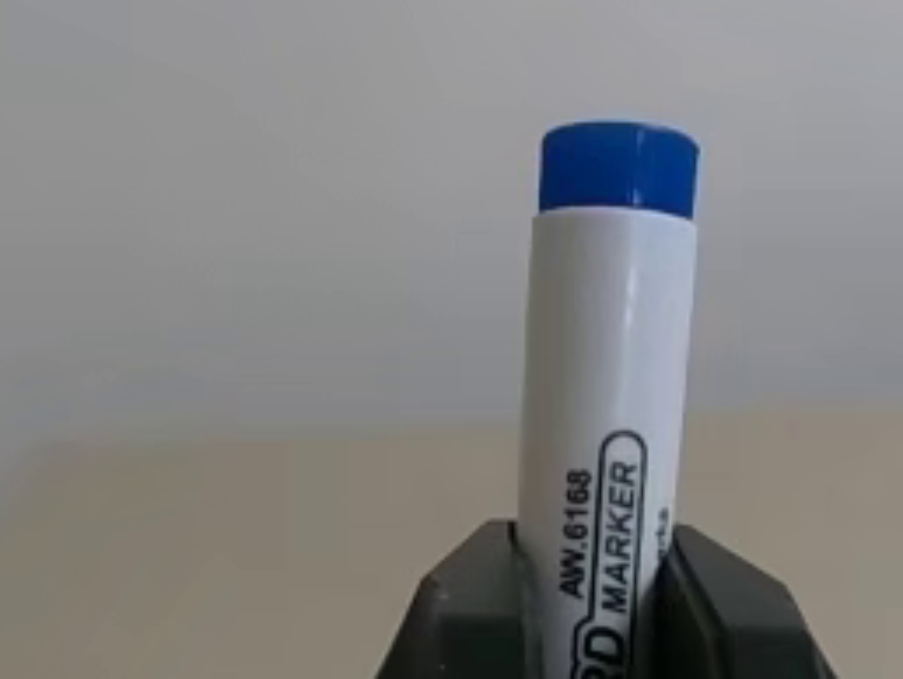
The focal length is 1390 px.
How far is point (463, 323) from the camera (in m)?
1.175
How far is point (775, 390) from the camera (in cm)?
120.0
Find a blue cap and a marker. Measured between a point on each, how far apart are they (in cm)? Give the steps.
Blue cap: at (638, 166), depth ≈ 11.6 cm
Marker: at (614, 232), depth ≈ 11.6 cm
Offset across the image ≈ 0.6 cm
Depth offset = 11.6 − 11.6 = 0.0 cm
Total distance = √(offset across the image² + depth offset²) = √(0.6² + 0.0²) = 0.6 cm
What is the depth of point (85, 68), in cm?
110.8
